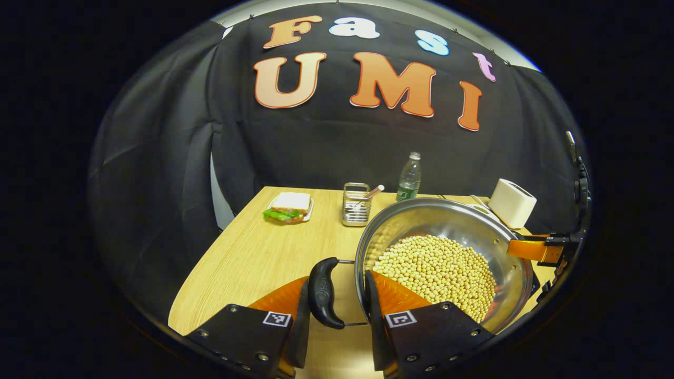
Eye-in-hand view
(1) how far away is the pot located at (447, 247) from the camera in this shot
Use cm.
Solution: The pot located at (447, 247) has a depth from the camera of 22.1 cm.
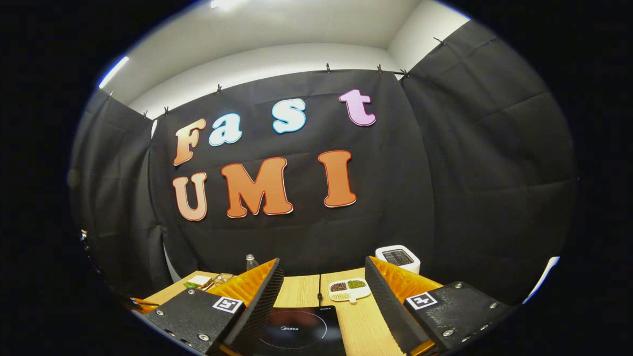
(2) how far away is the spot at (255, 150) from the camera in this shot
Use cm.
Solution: The spot at (255, 150) has a depth from the camera of 89.6 cm.
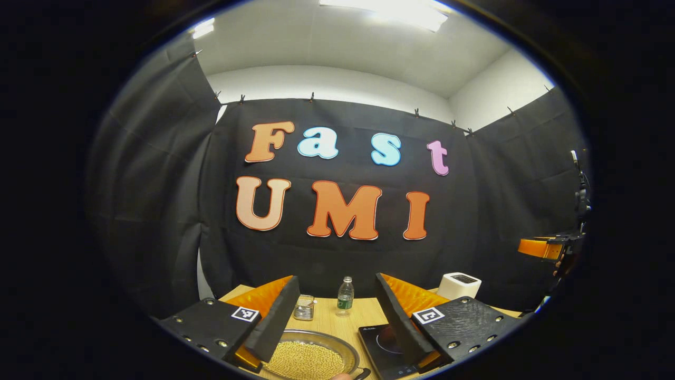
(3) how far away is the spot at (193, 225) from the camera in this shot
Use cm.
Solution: The spot at (193, 225) has a depth from the camera of 66.7 cm.
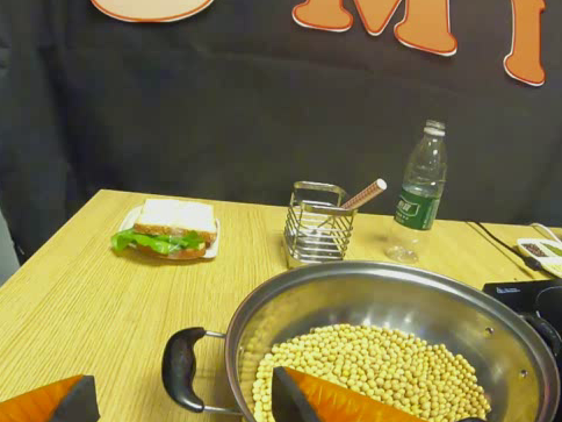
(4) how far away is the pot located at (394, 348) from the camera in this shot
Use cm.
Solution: The pot located at (394, 348) has a depth from the camera of 32.2 cm.
